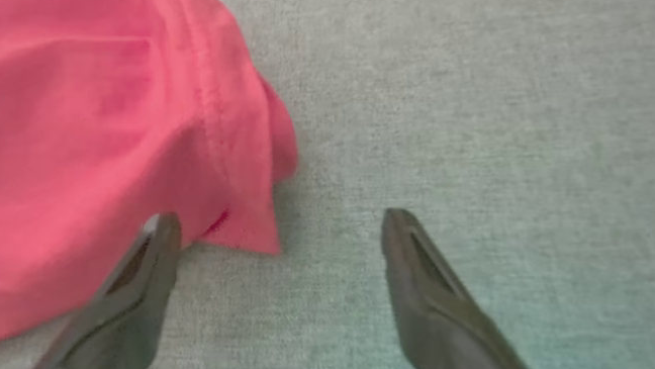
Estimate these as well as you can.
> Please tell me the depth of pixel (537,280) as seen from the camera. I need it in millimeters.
Pixel (537,280) sits about 139 mm away.
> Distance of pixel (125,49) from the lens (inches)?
I'd estimate 5.6 in.
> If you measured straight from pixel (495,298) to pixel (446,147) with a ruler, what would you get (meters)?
The distance is about 0.049 m.
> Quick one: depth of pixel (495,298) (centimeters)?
It's roughly 13.8 cm from the lens.
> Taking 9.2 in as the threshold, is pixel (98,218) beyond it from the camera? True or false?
false
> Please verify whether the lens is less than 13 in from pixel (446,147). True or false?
true
